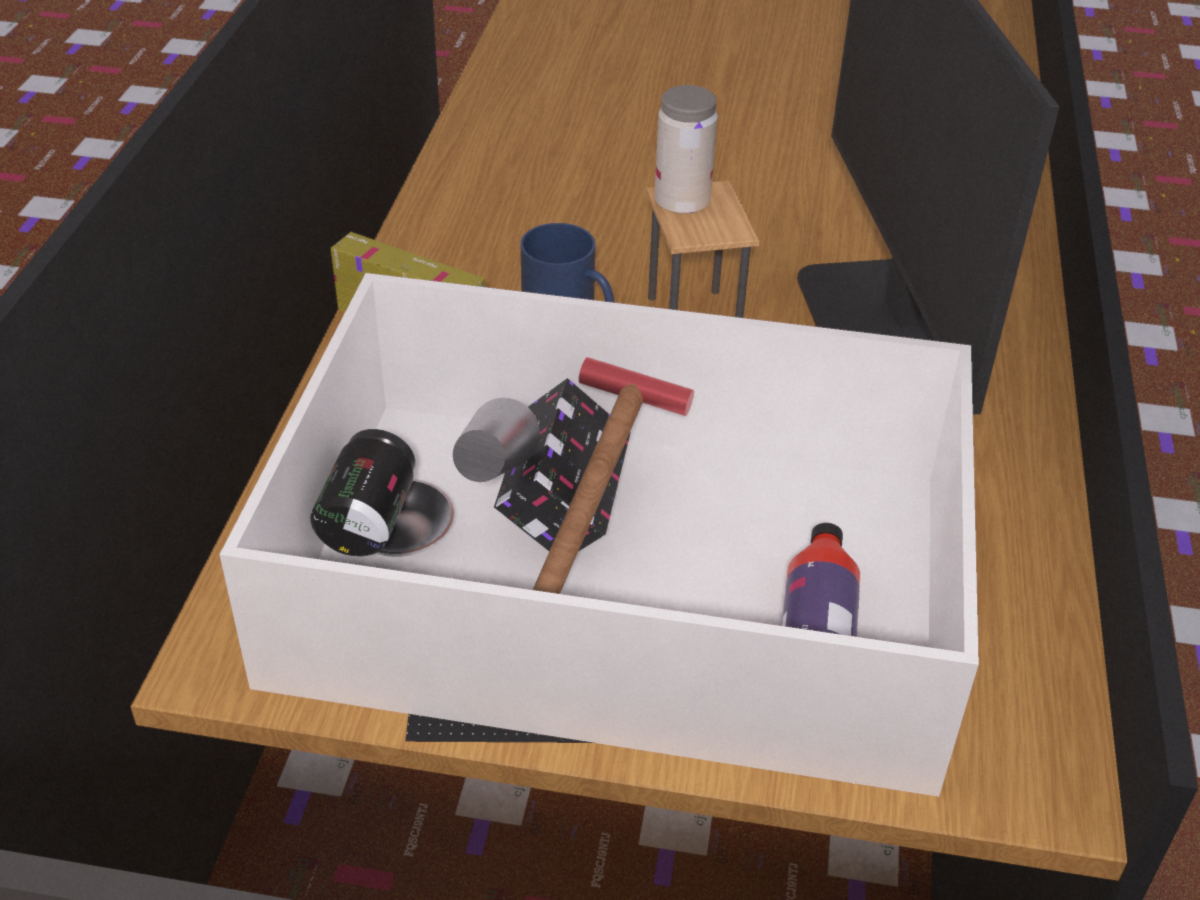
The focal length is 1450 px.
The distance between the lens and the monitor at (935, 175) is 5 feet.
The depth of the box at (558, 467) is 4 feet.
